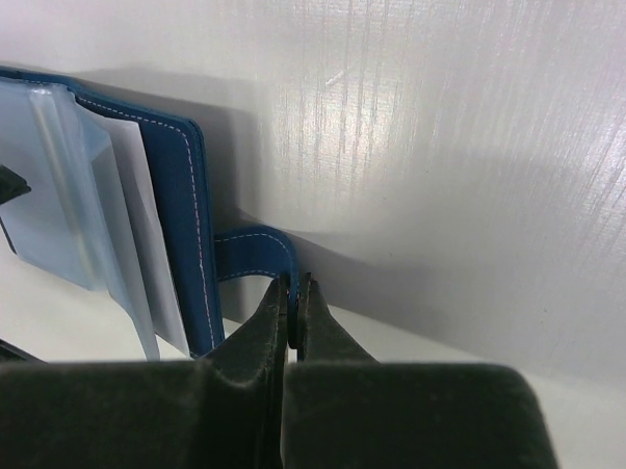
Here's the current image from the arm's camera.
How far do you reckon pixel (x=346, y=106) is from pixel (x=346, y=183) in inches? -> 0.9
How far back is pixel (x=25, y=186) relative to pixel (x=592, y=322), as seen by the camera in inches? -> 2.0
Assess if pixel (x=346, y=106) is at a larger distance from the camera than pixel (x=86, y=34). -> Nope.
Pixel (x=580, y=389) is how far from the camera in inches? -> 4.8
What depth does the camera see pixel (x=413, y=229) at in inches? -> 4.7
